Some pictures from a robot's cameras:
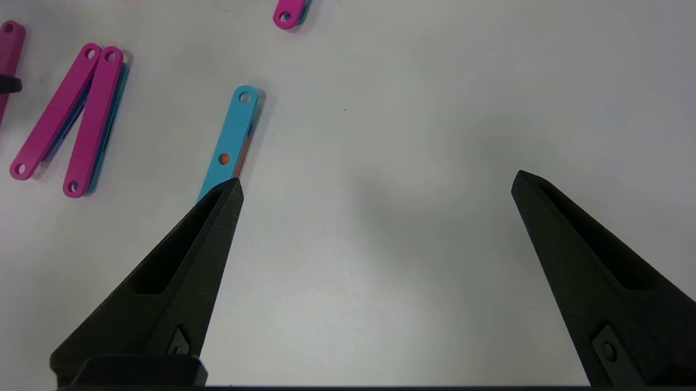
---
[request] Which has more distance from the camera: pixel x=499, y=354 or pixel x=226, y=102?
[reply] pixel x=226, y=102
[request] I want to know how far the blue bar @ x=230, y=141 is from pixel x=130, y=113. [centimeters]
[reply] 10.3 centimetres
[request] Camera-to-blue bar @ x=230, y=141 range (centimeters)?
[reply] 26.5 centimetres
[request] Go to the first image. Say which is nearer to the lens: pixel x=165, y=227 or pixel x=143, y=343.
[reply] pixel x=143, y=343
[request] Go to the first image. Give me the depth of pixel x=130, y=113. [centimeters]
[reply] 29.4 centimetres
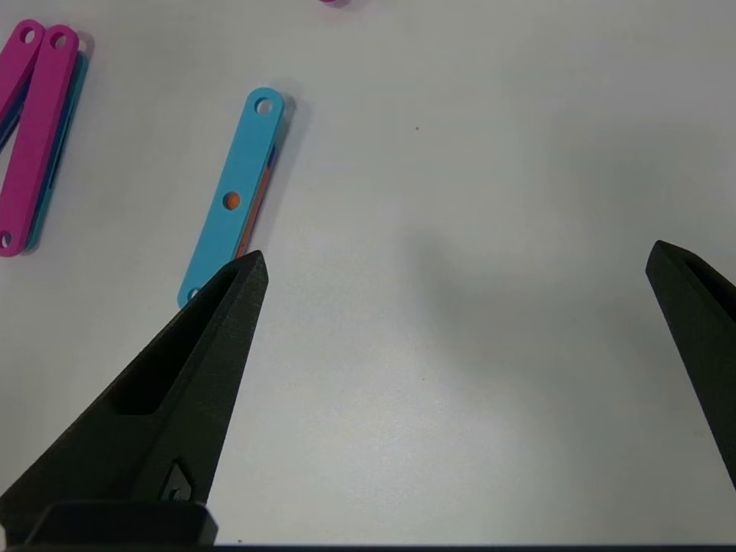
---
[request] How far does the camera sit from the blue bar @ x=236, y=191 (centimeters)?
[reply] 25.3 centimetres
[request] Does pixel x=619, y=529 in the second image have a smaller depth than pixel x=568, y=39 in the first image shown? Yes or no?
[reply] yes
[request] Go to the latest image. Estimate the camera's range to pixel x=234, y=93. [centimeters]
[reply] 27.4 centimetres
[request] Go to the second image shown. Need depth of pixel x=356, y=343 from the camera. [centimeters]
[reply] 24.1 centimetres
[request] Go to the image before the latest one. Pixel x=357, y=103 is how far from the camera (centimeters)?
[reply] 26.8 centimetres
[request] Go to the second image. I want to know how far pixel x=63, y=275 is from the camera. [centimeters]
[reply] 28.4 centimetres
